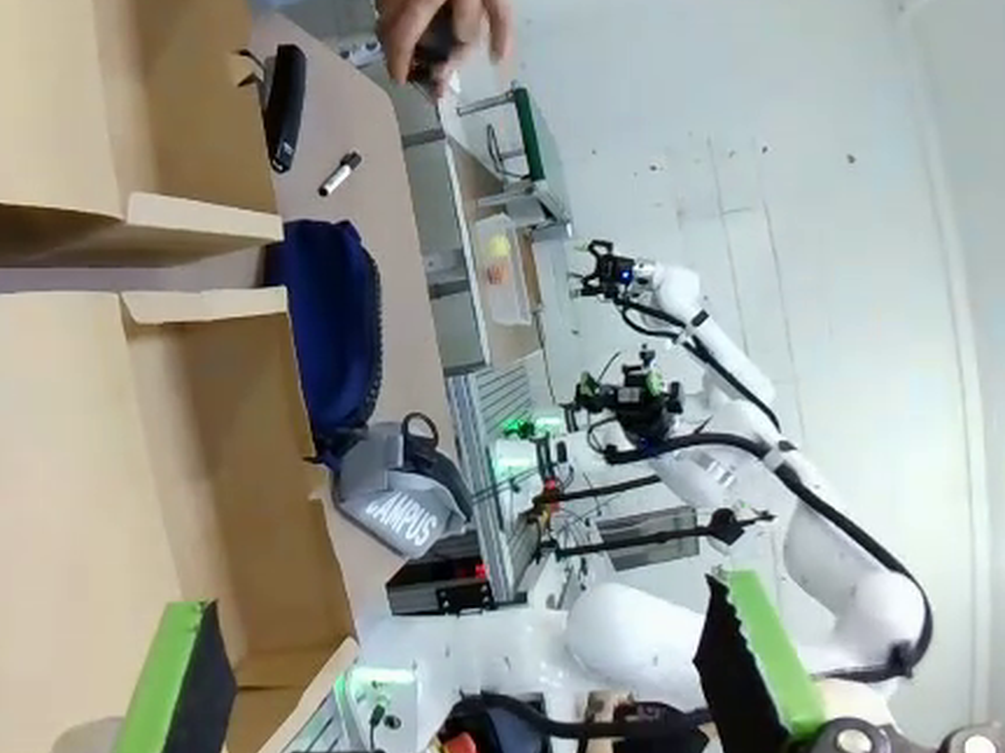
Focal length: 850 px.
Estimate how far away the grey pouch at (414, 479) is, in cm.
80.6
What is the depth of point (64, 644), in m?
0.28
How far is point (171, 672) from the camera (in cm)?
11.7
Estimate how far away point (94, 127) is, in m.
0.34
